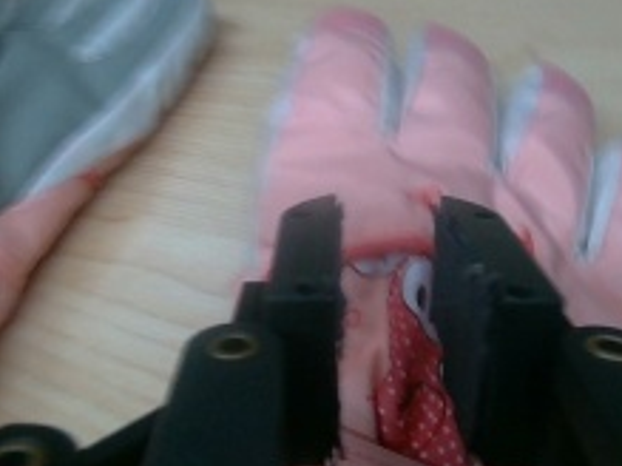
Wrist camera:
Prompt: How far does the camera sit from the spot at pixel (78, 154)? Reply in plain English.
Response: Depth: 19.9 cm.

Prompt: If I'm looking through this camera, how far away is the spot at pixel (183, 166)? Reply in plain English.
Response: It's about 21.6 cm away.

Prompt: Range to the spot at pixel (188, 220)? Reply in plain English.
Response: 20.3 cm, roughly.

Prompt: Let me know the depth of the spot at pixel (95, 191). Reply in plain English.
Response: It's 21.8 cm away.

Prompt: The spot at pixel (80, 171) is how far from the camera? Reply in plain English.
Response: Looks like 20.0 cm.

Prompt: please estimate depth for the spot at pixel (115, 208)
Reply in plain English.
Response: I'd estimate 21.2 cm.

